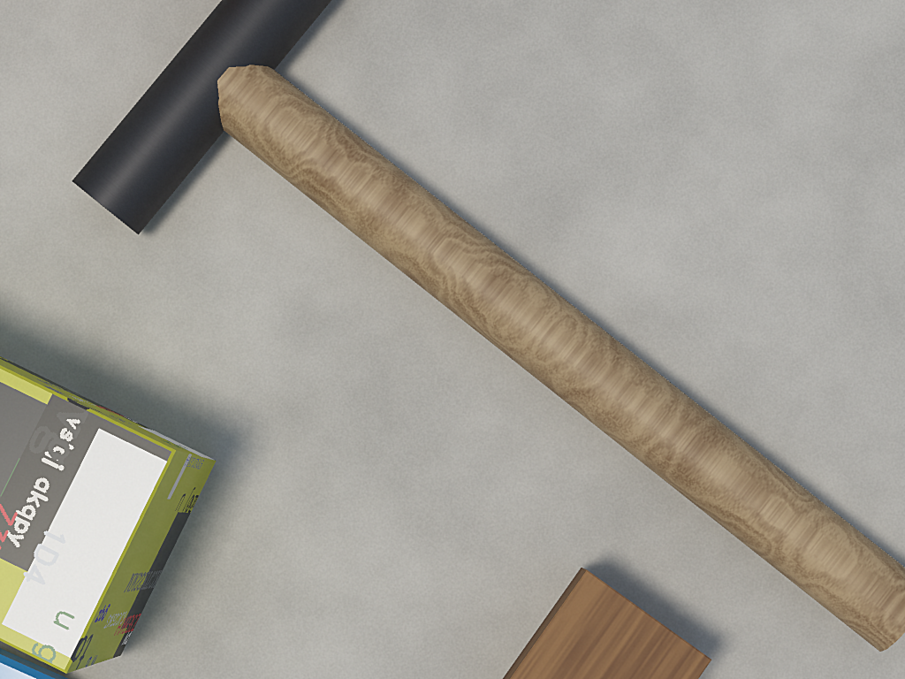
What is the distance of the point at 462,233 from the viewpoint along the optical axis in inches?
22.22

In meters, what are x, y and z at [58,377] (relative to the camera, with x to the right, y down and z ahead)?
(-0.126, 0.012, 0.586)

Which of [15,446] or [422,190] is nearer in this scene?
[15,446]

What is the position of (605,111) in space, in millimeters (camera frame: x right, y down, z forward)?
(49, -73, 591)

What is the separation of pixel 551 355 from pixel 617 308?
0.037 m

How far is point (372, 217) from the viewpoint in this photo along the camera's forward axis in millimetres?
565

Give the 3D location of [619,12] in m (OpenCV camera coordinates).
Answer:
(0.054, -0.106, 0.594)

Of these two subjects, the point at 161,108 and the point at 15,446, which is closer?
the point at 15,446

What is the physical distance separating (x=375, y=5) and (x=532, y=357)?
129 mm

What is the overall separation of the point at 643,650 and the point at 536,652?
0.031 metres

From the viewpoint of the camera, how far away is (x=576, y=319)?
0.562m

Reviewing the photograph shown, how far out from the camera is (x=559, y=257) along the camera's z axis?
0.586 meters

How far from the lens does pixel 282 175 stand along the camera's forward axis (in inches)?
22.70

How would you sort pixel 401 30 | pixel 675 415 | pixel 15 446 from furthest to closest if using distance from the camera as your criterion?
pixel 401 30 > pixel 675 415 > pixel 15 446

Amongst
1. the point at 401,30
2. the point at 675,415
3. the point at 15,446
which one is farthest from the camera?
the point at 401,30

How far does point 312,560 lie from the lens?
0.578 metres

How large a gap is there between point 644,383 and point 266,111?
14.3 centimetres

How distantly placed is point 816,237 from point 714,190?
0.117ft

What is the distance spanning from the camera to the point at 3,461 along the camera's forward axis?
0.508m

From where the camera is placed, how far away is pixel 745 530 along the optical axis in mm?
555

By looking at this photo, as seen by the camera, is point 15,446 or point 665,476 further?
point 665,476

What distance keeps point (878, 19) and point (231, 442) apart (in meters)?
0.248

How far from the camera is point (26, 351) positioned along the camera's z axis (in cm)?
58.7
